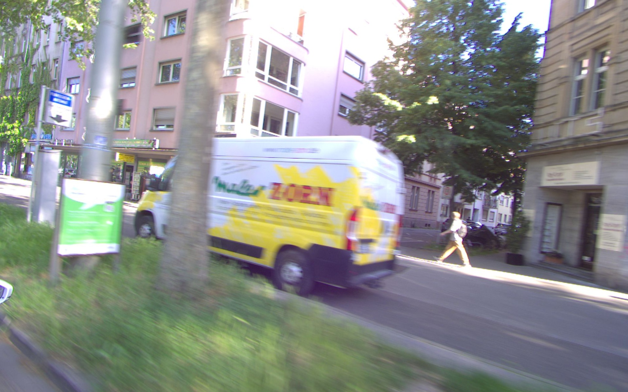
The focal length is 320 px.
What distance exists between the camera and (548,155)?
1187cm

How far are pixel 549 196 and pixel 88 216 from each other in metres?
14.2

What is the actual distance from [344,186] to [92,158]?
3.18 meters

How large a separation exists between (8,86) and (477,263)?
46171mm

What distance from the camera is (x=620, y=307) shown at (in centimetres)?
755

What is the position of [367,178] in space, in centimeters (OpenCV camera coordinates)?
(75, -36, 469)

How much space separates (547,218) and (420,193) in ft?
64.4

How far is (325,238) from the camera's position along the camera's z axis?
4.62 m

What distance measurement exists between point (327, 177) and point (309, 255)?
1.14 metres

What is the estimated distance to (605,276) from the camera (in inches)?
371

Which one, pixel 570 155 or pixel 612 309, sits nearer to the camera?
pixel 612 309

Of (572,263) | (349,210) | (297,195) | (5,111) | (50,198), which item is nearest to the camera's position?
(349,210)

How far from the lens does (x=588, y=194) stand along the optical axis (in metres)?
11.6

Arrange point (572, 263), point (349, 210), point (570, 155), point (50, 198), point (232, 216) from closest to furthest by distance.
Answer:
point (349, 210)
point (232, 216)
point (570, 155)
point (572, 263)
point (50, 198)

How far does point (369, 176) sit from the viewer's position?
4.79 meters

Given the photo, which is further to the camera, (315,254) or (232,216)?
(232,216)

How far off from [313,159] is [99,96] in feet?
9.30

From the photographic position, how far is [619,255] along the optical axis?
360 inches

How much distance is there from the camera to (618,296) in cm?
862

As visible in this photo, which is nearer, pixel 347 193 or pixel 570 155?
pixel 347 193

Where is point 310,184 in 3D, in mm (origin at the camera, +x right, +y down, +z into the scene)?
(-75, -303, 4860)

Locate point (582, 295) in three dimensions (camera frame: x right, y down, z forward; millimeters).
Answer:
(6795, 2235, 8224)

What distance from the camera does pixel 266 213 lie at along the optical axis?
5.23 meters
